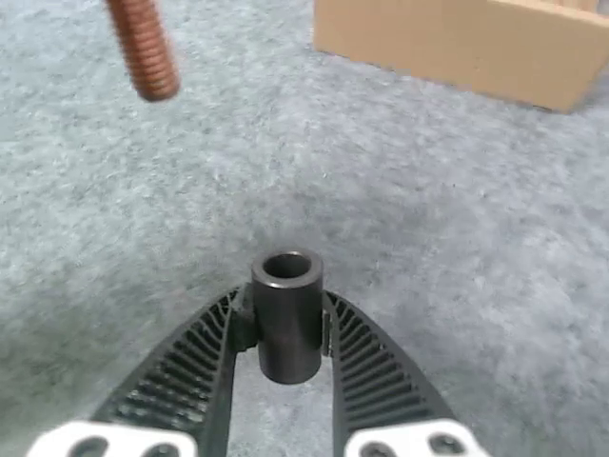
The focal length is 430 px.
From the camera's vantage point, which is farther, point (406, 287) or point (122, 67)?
point (122, 67)

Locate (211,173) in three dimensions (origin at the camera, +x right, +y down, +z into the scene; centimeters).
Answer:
(-6.5, -3.5, 27.1)

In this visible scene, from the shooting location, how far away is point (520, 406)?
0.211 meters

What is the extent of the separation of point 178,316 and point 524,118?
0.256m

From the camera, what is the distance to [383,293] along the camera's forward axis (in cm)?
23.7

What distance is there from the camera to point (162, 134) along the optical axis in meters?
0.286

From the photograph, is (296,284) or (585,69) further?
(585,69)

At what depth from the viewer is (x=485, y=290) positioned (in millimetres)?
238

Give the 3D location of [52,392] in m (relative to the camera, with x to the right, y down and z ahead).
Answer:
(-0.129, 0.081, 0.212)

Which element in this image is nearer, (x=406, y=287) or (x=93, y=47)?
(x=406, y=287)

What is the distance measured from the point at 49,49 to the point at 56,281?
0.633ft

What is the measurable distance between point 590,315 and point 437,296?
0.268 ft

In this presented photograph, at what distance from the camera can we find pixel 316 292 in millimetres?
120

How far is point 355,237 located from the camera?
0.827 ft

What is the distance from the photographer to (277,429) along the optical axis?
0.206 meters

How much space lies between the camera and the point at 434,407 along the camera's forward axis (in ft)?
0.278

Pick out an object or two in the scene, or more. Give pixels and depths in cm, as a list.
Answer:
- upright sleeve [287,328]: 12.1 cm

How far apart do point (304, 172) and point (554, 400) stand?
0.602 ft
